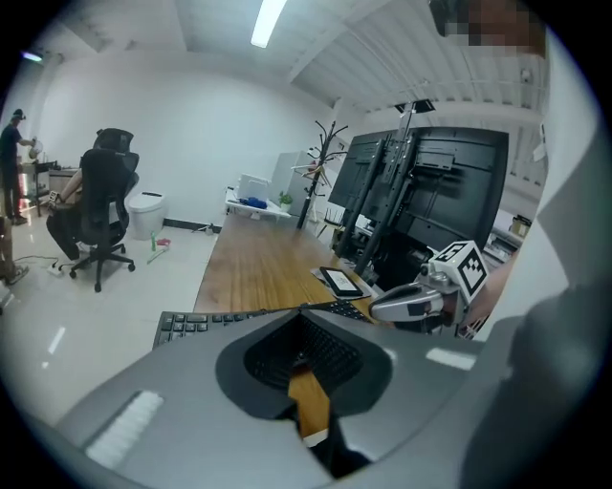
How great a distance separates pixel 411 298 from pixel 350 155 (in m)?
1.275

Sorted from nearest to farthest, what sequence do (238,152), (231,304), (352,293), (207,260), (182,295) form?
(231,304), (352,293), (182,295), (207,260), (238,152)

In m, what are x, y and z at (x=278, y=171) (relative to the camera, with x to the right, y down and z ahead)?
(-0.313, -0.993, 1.845)

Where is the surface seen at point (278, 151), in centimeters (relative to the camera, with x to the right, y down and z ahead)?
(-33.1, -134.3, 187.3)

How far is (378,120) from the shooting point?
6.101ft

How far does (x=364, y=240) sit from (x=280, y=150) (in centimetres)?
233.8

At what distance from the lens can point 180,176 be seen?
4.766 feet

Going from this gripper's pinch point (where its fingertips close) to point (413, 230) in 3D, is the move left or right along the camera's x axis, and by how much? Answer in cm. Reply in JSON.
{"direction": "right", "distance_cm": 51.8}

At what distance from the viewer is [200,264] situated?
4.231 feet

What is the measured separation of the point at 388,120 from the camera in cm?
171.0

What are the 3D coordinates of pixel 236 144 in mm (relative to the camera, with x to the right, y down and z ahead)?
(-866, -1326, 1610)

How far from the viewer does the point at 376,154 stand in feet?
2.326

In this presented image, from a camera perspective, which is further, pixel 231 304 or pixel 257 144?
pixel 257 144

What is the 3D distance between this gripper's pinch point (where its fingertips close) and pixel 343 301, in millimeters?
308

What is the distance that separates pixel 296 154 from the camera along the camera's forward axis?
61.44 inches

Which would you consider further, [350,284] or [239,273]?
[350,284]

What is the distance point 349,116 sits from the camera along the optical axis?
191.6 cm

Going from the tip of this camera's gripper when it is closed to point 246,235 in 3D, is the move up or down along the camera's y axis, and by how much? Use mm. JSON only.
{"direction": "up", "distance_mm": 90}

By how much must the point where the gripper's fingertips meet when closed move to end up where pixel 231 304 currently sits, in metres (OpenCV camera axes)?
(-0.152, 0.073, 0.159)

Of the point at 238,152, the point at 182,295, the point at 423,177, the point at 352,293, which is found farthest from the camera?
the point at 238,152

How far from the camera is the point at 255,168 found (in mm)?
1857

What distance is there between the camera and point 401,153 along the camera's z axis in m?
0.605

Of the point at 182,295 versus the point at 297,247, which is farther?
the point at 182,295

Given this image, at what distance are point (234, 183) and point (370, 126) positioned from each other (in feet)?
8.405

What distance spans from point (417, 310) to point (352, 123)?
292.2 cm

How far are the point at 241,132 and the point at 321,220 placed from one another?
5.597 ft

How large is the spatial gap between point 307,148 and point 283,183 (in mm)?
853
